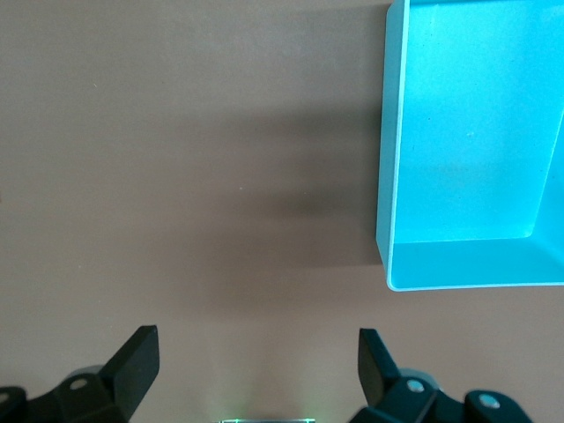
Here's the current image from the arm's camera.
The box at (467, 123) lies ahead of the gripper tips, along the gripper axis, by 10.7 inches.
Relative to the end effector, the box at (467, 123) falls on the right.
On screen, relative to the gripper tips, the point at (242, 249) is higher.
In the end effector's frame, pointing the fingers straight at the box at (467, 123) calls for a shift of 9.5 inches right and 5.5 inches up.
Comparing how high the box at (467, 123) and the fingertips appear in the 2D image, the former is higher.
